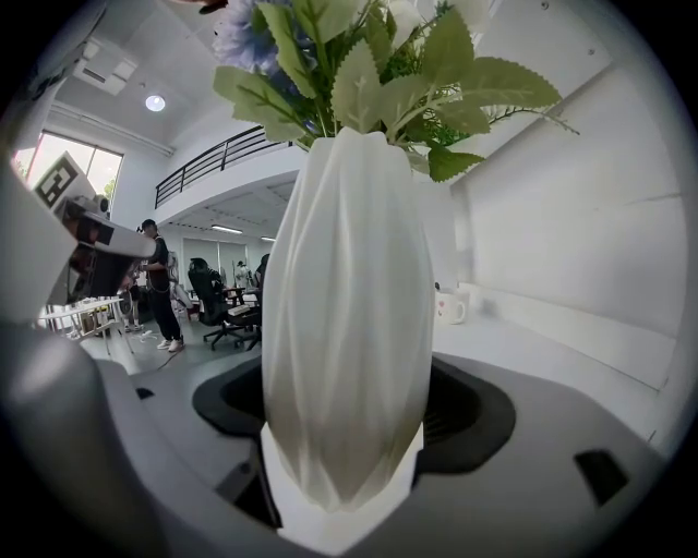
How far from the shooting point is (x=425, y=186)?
57.7 centimetres

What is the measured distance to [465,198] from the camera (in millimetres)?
613

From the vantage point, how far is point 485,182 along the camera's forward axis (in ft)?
1.529

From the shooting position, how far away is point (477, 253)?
57.8cm

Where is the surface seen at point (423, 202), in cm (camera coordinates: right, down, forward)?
(29.7, -29.7, 58.9)

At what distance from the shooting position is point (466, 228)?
635mm

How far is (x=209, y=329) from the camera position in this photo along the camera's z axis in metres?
1.645

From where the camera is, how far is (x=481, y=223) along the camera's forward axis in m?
0.534

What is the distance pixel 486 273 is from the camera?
1.704 feet

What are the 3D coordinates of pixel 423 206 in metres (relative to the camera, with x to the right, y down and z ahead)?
(0.296, -0.279, 0.591)

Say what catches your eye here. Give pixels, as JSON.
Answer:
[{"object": "white ribbed vase", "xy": [343, 326]}]
